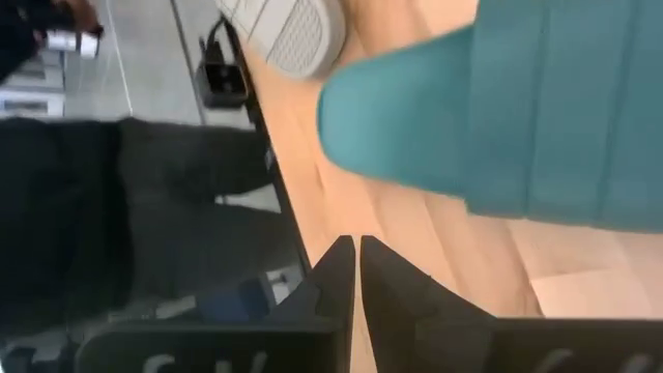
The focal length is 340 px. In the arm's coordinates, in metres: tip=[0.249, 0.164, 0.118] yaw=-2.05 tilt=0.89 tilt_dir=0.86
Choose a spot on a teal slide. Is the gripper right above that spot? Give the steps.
Teal slide: at (502, 115)
Spot straight below the gripper: (471, 211)
Gap right in the picture ≈ 0.013 m
Gap up in the picture ≈ 0.043 m
Picture right, in the arm's axes = (cos(yaw), sin(yaw)) = (cos(-2.05), sin(-2.05)) = (-0.461, -0.887)
Picture up, in the arm's axes = (-sin(yaw), cos(yaw)) = (0.887, -0.461)
Move = gap right × picture right + gap up × picture up = 0.013 × (-0.461, -0.887) + 0.043 × (0.887, -0.461) = (0.032, -0.031) m
Goal = tip + move = (0.249, 0.164) + (0.032, -0.031) = (0.281, 0.133) m
Distance to move = √(0.032² + (-0.031)²) = 0.045 m
Lined up (within 0.02 m)? 0.045 ≥ 0.02, so no
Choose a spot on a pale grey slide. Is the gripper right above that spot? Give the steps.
Pale grey slide: at (293, 29)
Spot straight below the gripper: (471, 211)
Gap right in the picture ≈ -0.159 m
Gap up in the picture ≈ 0.112 m
Picture right, in the arm's axes = (cos(yaw), sin(yaw)) = (cos(-2.05), sin(-2.05)) = (-0.461, -0.887)
Picture up, in the arm's axes = (-sin(yaw), cos(yaw)) = (0.887, -0.461)
Move = gap right × picture right + gap up × picture up = -0.159 × (-0.461, -0.887) + 0.112 × (0.887, -0.461) = (0.173, 0.089) m
Goal = tip + move = (0.249, 0.164) + (0.173, 0.089) = (0.422, 0.253) m
Distance to move = √(0.173² + 0.089²) = 0.195 m
Lined up (within 0.02 m)? 0.195 ≥ 0.02, so no
